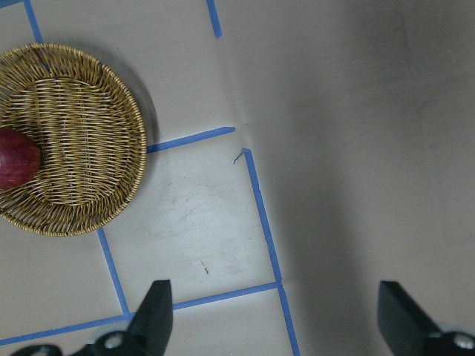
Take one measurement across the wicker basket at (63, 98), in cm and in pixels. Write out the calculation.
Real span ≈ 24.2 cm
Edge pixels: (73, 48), (73, 234)
Apparent span = 234 - 48 = 186 px
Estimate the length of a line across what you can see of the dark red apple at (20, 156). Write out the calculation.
Real span ≈ 6.7 cm
Edge pixels: (20, 133), (20, 185)
Apparent span = 185 - 133 = 52 px
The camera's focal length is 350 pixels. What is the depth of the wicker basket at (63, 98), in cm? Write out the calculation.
Distance from the camera = focal length * real span / apparent span = 350 * 24.2 / 186 = 45.5 cm
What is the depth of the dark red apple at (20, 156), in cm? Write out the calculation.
Distance from the camera = focal length * real span / apparent span = 350 * 6.7 / 52 = 45.1 cm
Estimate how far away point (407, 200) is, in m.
0.481
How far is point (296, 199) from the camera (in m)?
0.486
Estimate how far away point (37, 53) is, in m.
0.439
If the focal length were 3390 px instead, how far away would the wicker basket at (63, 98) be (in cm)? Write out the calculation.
Distance from the camera = focal length * real span / apparent span = 3390 * 24.2 / 186 = 441.1 cm
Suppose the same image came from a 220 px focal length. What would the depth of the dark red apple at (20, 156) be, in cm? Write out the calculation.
Distance from the camera = focal length * real span / apparent span = 220 * 6.7 / 52 = 28.3 cm
